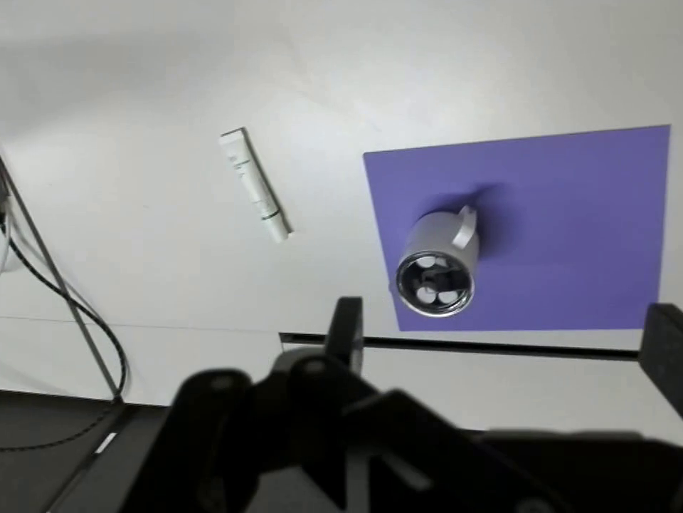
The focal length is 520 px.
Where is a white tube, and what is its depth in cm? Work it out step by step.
Position in the image: (235, 144)
Edges: (230, 132), (278, 241)
Span in pixels = sqrt((278 - 230)^2 + (241 - 132)^2) = 119 px
Physical span ≈ 14.2 cm
Depth = focal length * physical span / span in pixels = 520 * 14.2 / 119 = 62.1 cm
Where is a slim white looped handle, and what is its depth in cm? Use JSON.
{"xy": [469, 214], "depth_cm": 56.4}
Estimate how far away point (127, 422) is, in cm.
94.0
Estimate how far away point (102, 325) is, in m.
0.83
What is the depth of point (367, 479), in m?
0.10
